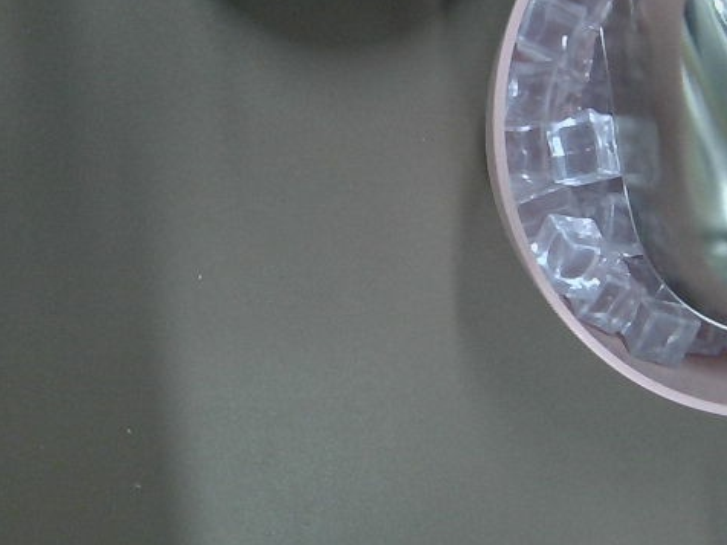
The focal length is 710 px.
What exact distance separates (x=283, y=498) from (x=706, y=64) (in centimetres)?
24.9

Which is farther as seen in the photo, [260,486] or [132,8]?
[260,486]

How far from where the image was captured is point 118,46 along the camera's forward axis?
29.6 centimetres

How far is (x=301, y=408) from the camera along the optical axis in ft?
1.055

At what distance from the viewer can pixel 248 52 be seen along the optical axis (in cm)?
30.2

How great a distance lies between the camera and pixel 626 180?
26.1 centimetres

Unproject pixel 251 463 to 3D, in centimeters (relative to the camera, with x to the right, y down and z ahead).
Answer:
(-5.0, 8.6, 32.2)

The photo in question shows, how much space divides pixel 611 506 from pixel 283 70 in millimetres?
254

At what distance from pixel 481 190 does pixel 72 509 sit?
0.757ft

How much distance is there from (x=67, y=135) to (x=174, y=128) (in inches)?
1.76

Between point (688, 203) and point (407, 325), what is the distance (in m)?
0.130

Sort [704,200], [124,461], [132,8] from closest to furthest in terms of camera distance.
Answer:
1. [704,200]
2. [132,8]
3. [124,461]

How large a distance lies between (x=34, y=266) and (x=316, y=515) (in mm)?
167

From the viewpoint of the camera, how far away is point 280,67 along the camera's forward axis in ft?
0.998

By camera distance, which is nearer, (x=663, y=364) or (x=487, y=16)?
(x=663, y=364)

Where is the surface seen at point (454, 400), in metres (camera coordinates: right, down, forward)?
(0.042, 0.059, 0.329)

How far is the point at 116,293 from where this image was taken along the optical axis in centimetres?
30.8

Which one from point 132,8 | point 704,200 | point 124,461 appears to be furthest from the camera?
point 124,461

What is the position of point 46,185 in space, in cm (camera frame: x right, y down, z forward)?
(-13.5, -3.7, 30.0)

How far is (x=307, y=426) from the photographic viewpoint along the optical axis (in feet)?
1.059

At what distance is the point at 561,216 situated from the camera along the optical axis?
26.3 centimetres

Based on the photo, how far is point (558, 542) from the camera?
0.342m
